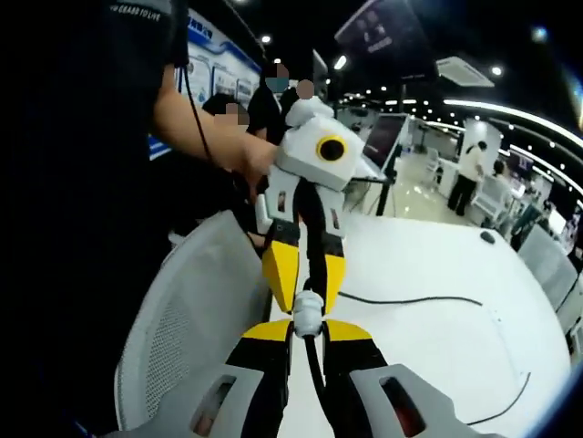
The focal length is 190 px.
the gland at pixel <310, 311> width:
1.9 centimetres.
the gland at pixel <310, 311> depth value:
11.6 centimetres.
